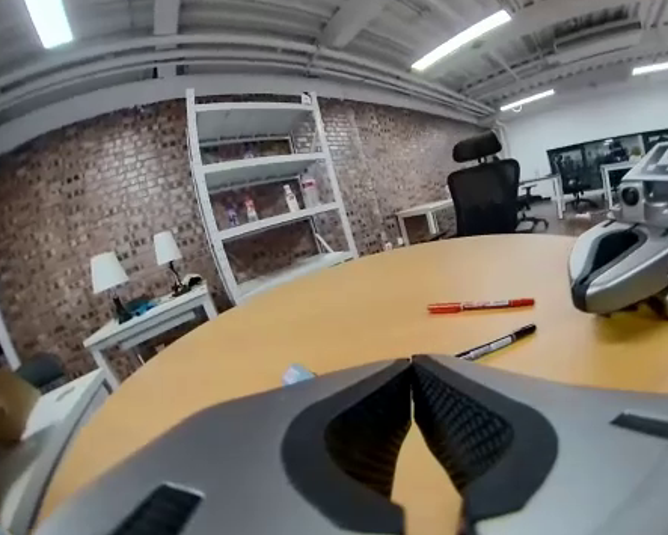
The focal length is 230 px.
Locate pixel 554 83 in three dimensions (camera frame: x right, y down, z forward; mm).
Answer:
(4057, -3705, 2172)

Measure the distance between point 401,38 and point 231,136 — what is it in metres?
2.35

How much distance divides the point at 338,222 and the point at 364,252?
504 millimetres

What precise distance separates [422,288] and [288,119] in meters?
2.01

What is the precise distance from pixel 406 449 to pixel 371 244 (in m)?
2.73

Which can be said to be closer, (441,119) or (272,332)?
(272,332)

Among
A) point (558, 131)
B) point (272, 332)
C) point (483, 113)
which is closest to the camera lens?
point (272, 332)

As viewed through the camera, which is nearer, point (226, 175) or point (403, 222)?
point (226, 175)

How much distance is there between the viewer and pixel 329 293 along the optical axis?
0.55m

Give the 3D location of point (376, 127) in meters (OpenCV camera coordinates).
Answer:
(0.485, -1.928, 2.750)

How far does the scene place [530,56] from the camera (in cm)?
182.7

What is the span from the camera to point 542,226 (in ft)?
8.15

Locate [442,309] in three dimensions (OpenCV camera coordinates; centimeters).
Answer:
(14.1, 6.0, 27.8)

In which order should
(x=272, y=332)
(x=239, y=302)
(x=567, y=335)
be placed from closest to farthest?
(x=567, y=335), (x=272, y=332), (x=239, y=302)

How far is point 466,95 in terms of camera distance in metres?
3.15

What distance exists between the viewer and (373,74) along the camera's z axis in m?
2.27

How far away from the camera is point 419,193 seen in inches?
126.27

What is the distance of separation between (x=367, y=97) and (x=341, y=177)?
1305mm

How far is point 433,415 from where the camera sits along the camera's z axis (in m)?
0.09

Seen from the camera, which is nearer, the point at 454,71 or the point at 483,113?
the point at 454,71

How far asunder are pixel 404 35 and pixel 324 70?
1.13 metres

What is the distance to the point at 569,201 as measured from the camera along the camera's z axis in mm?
2878

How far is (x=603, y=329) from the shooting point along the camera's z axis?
0.11 m
